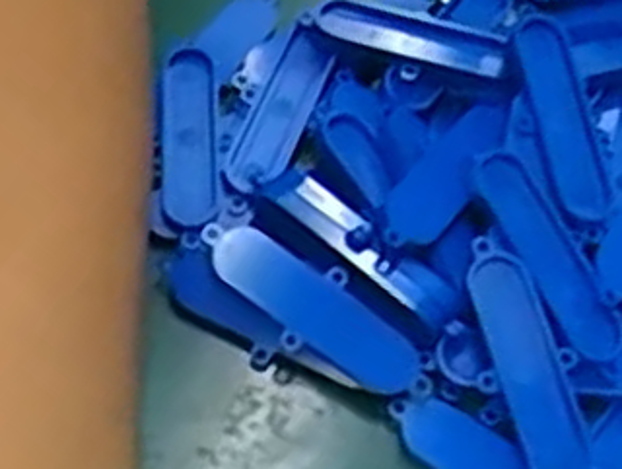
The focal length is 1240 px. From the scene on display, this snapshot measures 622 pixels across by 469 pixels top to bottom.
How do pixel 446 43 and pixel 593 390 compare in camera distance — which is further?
pixel 446 43

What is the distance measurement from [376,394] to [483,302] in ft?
0.103

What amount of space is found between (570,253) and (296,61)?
0.083 m

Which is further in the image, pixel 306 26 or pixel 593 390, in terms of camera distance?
pixel 306 26

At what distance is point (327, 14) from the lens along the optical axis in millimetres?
313

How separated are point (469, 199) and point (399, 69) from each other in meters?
0.041

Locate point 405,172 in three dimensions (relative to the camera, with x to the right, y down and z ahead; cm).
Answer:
(2.2, -1.5, 29.7)

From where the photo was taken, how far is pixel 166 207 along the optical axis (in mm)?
297

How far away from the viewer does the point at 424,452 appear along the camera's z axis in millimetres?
280

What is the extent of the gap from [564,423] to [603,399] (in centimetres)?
1.1

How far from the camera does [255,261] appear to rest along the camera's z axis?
0.287m

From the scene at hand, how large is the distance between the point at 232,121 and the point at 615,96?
9.8 cm

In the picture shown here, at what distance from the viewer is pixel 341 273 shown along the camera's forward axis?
0.284 metres

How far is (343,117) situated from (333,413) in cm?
7.1

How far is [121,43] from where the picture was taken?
276 millimetres

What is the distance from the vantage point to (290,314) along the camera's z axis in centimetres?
28.3

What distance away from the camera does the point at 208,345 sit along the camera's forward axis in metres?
0.292

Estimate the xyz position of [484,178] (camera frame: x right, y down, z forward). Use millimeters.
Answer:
(40, -13, 290)

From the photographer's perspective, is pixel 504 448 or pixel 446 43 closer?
pixel 504 448

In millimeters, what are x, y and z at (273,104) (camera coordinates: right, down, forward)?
(-10, -33, 312)

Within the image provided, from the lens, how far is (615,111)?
1.035 ft
